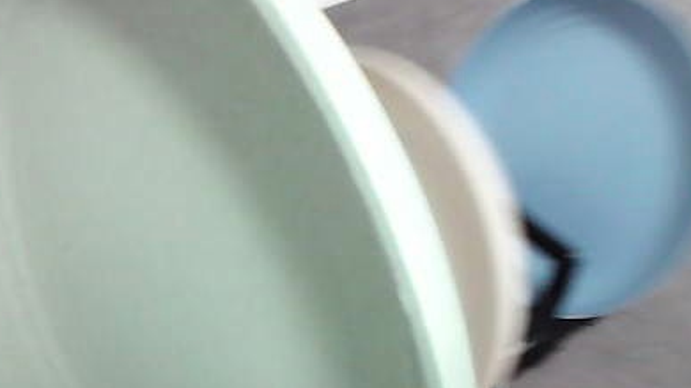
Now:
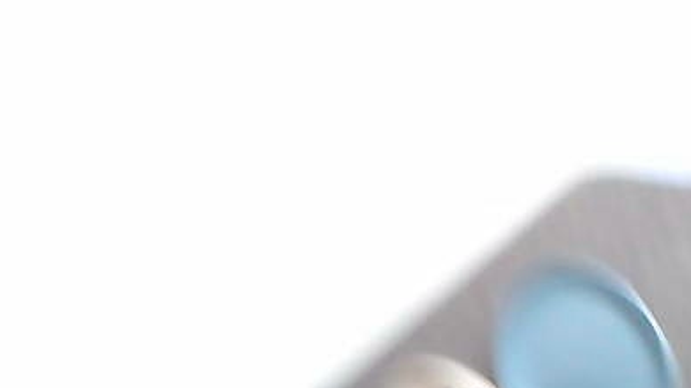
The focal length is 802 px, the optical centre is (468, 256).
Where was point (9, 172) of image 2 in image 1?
out of view
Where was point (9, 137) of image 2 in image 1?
out of view
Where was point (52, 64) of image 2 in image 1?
out of view
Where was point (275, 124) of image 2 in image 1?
out of view
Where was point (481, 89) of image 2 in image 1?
out of view
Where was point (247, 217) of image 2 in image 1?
out of view
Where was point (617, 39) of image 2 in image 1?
out of view
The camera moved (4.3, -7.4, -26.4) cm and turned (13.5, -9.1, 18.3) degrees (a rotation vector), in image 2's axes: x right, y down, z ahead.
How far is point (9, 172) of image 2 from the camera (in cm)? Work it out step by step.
Match in image 1: out of view, so can't triangulate
Depth ≈ 68.2 cm
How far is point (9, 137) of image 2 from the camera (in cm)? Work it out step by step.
Match in image 1: out of view, so can't triangulate
Depth ≈ 67.6 cm
